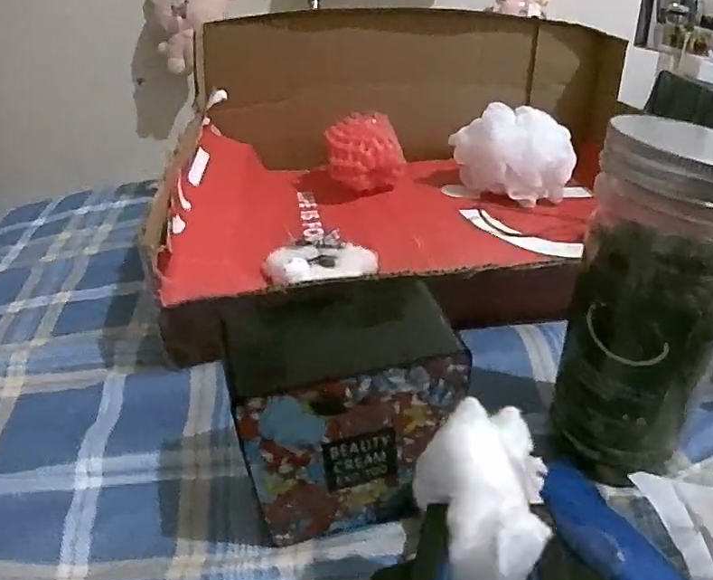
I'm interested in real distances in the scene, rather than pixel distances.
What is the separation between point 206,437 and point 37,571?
8.7 cm

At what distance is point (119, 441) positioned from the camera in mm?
211

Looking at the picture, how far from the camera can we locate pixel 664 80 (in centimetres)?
124.1

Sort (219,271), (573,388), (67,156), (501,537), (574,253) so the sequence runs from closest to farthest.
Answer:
(501,537), (573,388), (219,271), (574,253), (67,156)

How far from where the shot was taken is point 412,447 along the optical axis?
6.45 inches

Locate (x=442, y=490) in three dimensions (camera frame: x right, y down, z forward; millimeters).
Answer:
(17, 42, 110)

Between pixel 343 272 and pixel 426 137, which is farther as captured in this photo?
pixel 426 137

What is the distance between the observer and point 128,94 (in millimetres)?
1223

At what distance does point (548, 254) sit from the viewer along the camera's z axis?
334mm

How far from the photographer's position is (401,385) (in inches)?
5.89

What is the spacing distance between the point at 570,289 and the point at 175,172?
0.224 metres

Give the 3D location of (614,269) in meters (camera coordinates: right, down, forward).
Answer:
(0.076, -0.008, 0.154)

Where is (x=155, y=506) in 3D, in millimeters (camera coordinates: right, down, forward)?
(-77, 74, 183)

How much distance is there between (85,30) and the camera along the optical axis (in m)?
1.122

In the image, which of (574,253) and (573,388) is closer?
(573,388)

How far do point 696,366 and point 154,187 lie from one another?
17.73 inches

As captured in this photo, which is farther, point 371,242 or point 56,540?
point 371,242

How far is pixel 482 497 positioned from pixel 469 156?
0.343 metres

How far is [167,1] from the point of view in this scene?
1.062 m

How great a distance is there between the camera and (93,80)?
119.0cm

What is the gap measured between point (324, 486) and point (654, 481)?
0.362 feet

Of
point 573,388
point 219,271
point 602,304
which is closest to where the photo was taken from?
point 602,304

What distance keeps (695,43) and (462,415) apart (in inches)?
60.13
